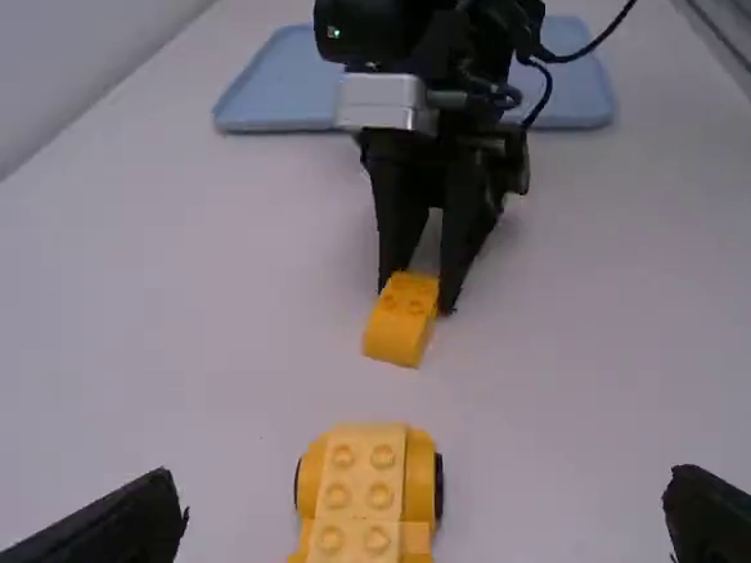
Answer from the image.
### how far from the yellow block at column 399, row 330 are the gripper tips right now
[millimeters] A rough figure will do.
Around 178 mm.

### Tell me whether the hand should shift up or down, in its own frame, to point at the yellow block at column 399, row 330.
Down.

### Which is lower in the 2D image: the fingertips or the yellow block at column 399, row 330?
The fingertips.

